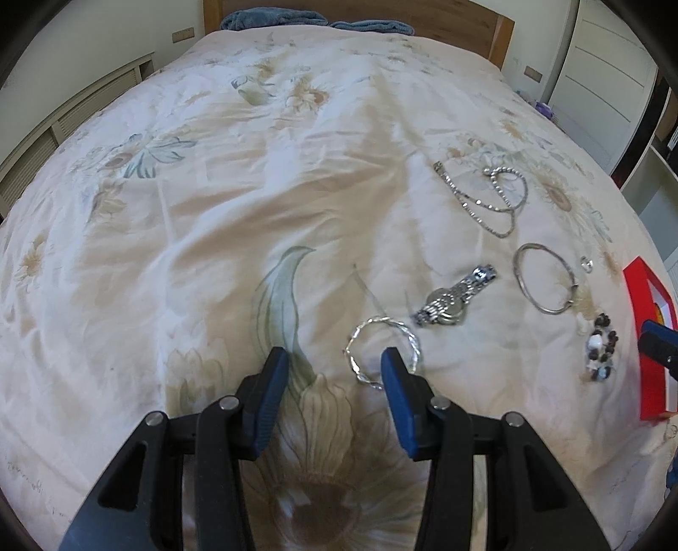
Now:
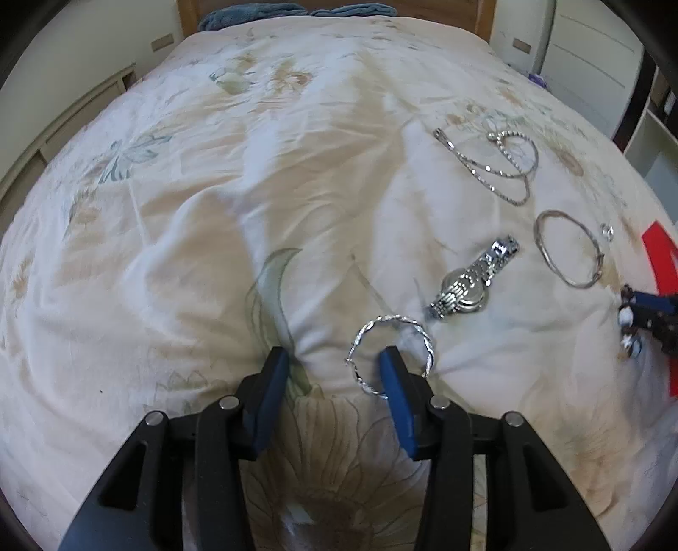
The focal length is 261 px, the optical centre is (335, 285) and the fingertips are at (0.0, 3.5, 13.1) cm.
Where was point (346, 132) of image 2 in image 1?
[357, 161]
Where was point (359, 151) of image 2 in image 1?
[367, 177]
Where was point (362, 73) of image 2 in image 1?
[375, 101]
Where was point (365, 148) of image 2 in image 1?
[373, 175]
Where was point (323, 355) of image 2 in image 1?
[324, 345]
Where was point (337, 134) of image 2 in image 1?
[349, 162]
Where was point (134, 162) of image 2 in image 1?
[160, 161]
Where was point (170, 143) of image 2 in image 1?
[195, 148]
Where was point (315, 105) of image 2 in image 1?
[331, 133]
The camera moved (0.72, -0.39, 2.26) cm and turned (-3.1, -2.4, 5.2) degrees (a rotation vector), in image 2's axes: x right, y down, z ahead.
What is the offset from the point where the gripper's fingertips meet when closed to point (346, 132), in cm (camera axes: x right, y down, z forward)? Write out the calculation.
In image 1: (357, 161)
Lens distortion: large, but it has little effect on this depth
Without the rotation = (357, 161) rotated by (3.1, 2.4, -5.2) degrees = (356, 141)
Shift in x = 356 - 346 = 10 px
Pixels from centre = 356 - 335 = 21 px
Depth = (focal length * move right - pixels from centre * move ahead) / shift = (261 * 0.72 - 21 * 2.26) / 10 = (187.92 - 47.46) / 10 = 140.46 / 10 = 14.0 cm
Right of the camera ≈ 0.7 cm
Down from the camera ≈ -9.4 cm
From the fingertips = (right, down, depth) - fingertips = (0.7, -9.4, 14.0) - (0.0, 3.5, 13.1) = (0.7, -12.9, 0.9) cm
Between the fingers? no
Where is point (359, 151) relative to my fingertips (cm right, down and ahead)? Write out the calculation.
In image 1: (367, 177)
Lens distortion: too large to triangulate
Depth ≈ 14.7 cm
Right of the camera ≈ 1.5 cm
Down from the camera ≈ -8.4 cm
From the fingertips = (right, down, depth) - fingertips = (1.5, -8.4, 14.7) - (0.0, 3.5, 13.1) = (1.5, -11.9, 1.6) cm
Between the fingers? no
